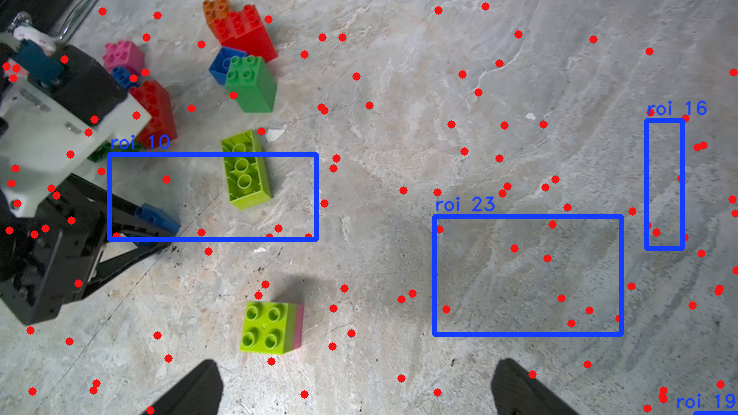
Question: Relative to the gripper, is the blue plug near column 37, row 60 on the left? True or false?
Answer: True.

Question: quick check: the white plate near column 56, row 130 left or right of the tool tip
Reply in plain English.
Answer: The white plate near column 56, row 130 is positioned to the gripper's left.

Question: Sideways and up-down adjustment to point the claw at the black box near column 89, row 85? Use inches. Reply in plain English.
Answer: The alignment correction needed for the black box near column 89, row 85 in the gripper frame is 6.3 in to the left and 3.1 in up.

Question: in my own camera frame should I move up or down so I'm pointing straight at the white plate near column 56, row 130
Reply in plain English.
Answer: To face the white plate near column 56, row 130 head-on, the arm should shift in its camera frame up.

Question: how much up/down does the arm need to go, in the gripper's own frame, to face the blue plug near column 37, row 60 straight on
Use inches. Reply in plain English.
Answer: In the wrist view, the vertical jog that puts the tool tip in line with the blue plug near column 37, row 60 is 3.6 in up.

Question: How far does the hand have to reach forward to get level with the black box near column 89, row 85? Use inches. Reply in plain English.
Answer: The approach-axis offset between the TCP and the black box near column 89, row 85 is 4.7 in.

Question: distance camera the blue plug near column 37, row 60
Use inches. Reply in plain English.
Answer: In camera coordinates, the blue plug near column 37, row 60 has a depth of 6.2 in.

